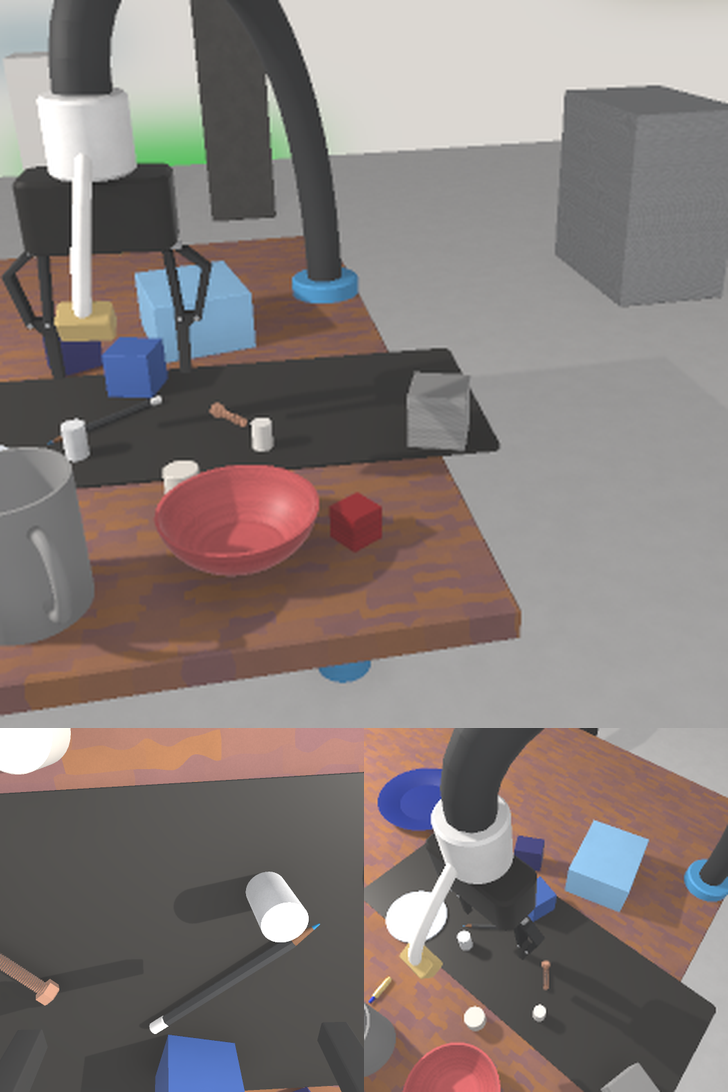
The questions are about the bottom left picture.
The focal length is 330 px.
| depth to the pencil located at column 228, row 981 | 8 in. |
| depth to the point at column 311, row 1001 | 8 in. |
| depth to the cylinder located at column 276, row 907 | 6 in. |
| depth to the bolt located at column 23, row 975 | 7 in. |
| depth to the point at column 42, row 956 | 7 in. |
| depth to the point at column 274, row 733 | 5 in. |
